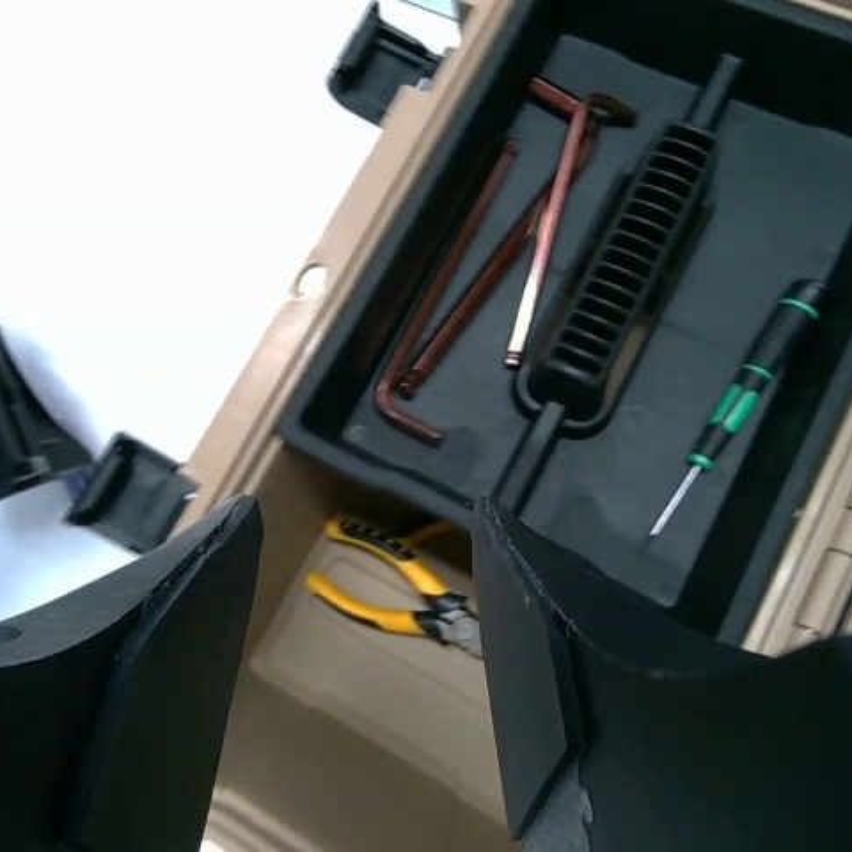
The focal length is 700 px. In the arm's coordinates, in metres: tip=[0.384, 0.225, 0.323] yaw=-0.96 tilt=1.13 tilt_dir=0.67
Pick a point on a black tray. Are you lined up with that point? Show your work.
Black tray: pixel (842, 128)
Spot straight below the gripper: (450, 572)
Error right in the image ~ 0.202 m
Error up in the image ~ 0.205 m
Image right, in the arm's axes = (cos(yaw), sin(yaw)) = (cos(-0.96), sin(-0.96)) = (0.574, -0.819)
Image up, in the arm's axes = (-sin(yaw), cos(yaw)) = (0.819, 0.574)
Move = error right * image right + error up * image up = 0.202 * (0.574, -0.819) + 0.205 * (0.819, 0.574) = (0.284, -0.048) m
Target = tip + move = (0.384, 0.225) + (0.284, -0.048) = (0.668, 0.177) m
Length of the move = sqrt(0.284**2 + (-0.048)**2) = 0.288 m
Lined up (within 0.02 m)? 0.288 >= 0.02, so no
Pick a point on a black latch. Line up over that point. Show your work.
Black latch: pixel (135, 496)
Spot straight below the gripper: (450, 572)
Error right in the image ~ -0.145 m
Error up in the image ~ 0.031 m
Image right, in the arm's axes = (cos(yaw), sin(yaw)) = (cos(-0.96), sin(-0.96)) = (0.574, -0.819)
Image up, in the arm's axes = (-sin(yaw), cos(yaw)) = (0.819, 0.574)
Move = error right * image right + error up * image up = -0.145 * (0.574, -0.819) + 0.031 * (0.819, 0.574) = (-0.058, 0.137) m
Target = tip + move = (0.384, 0.225) + (-0.058, 0.137) = (0.326, 0.362) m
Length of the move = sqrt((-0.058)**2 + 0.137**2) = 0.149 m
Lined up to begin with (within 0.02 m)? 0.149 >= 0.02, so no
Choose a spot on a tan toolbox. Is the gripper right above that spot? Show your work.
Tan toolbox: pixel (361, 728)
Spot straight below the gripper: (450, 572)
Error right in the image ~ -0.057 m
Error up in the image ~ -0.095 m
Image right, in the arm's axes = (cos(yaw), sin(yaw)) = (cos(-0.96), sin(-0.96)) = (0.574, -0.819)
Image up, in the arm's axes = (-sin(yaw), cos(yaw)) = (0.819, 0.574)
Move = error right * image right + error up * image up = -0.057 * (0.574, -0.819) + (-0.095) * (0.819, 0.574) = (-0.111, -0.008) m
Target = tip + move = (0.384, 0.225) + (-0.111, -0.008) = (0.273, 0.217) m
Length of the move = sqrt((-0.111)**2 + (-0.008)**2) = 0.111 m
Lined up (within 0.02 m)? 0.111 >= 0.02, so no
